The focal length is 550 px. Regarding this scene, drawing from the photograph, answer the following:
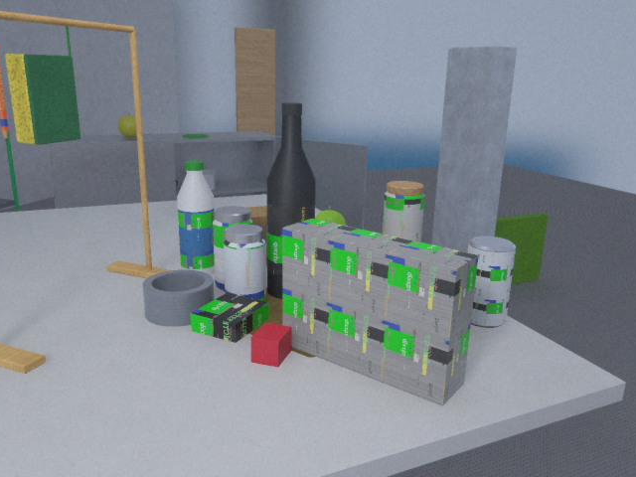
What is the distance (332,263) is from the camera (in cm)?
65.7

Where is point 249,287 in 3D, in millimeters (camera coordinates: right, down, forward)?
(-102, 74, 832)

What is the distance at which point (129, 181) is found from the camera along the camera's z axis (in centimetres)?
191.9

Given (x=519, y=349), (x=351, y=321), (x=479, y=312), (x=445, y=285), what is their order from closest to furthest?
1. (x=445, y=285)
2. (x=351, y=321)
3. (x=519, y=349)
4. (x=479, y=312)

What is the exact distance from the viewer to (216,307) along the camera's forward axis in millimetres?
780

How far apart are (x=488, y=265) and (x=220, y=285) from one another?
42.2cm

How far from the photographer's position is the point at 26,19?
0.683 meters

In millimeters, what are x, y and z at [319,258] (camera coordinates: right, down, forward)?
(2, 25, 667)

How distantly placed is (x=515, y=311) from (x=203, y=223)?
1988mm

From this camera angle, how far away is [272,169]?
2.771 ft

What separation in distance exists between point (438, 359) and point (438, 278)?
0.091m

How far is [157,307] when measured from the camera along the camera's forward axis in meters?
0.777

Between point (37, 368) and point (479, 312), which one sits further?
point (479, 312)

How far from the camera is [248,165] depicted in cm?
229.5

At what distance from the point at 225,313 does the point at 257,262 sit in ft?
0.330

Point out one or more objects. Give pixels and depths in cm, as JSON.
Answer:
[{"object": "box", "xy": [380, 305], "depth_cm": 62.8}, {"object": "bottle", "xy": [287, 193], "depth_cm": 83.0}, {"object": "sponge", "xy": [43, 97], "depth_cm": 72.5}]

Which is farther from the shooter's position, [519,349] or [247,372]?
[519,349]

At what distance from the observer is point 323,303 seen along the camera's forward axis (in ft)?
2.228
